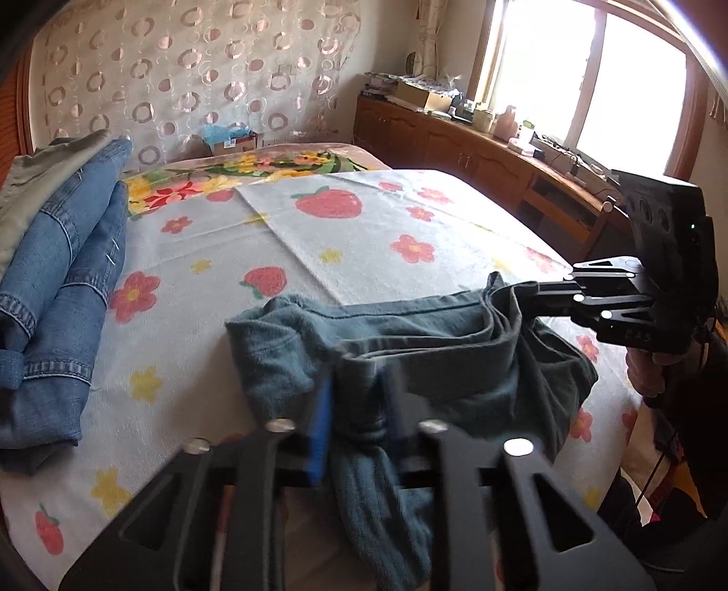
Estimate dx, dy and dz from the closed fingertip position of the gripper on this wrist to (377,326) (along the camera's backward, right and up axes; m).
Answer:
(-0.054, 0.014, 0.024)

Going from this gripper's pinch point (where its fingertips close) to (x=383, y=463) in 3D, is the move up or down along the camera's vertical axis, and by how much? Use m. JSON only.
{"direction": "down", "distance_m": 0.040}

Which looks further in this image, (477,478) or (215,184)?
(215,184)

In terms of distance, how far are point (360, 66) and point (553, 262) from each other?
2.29 m

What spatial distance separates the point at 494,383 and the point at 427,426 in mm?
106

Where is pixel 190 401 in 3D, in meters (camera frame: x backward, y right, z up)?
(-0.141, -0.098, -0.055)

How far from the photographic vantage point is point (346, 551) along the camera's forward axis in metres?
0.10

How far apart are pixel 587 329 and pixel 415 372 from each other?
24.6 cm

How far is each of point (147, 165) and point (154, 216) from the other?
1.86m

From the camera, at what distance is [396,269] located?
9.79 inches

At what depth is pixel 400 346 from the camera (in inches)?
6.44

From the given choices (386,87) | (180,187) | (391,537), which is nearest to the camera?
(391,537)

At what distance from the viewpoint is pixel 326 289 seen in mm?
219

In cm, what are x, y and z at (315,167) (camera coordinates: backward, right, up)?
(-111.4, -17.8, 61.5)

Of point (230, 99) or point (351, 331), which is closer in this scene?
point (351, 331)

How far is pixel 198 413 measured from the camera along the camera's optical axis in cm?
13.8

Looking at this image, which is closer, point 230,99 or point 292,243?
point 292,243

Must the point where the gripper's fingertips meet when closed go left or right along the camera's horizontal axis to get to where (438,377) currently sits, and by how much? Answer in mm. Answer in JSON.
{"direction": "right", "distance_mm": 46}

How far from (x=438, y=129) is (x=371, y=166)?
0.63 metres

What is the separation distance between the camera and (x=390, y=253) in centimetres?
26.3

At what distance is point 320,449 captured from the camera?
73 mm

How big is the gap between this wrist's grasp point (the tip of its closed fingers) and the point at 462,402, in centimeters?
7.0

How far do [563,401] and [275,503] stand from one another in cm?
19.6

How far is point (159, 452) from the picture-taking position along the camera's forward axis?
4.54 inches

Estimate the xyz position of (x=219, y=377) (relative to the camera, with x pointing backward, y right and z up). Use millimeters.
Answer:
(-156, -84, -42)

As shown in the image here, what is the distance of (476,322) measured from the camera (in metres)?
0.20

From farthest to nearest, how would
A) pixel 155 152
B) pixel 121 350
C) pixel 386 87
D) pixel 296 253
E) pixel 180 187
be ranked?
1. pixel 386 87
2. pixel 155 152
3. pixel 180 187
4. pixel 296 253
5. pixel 121 350
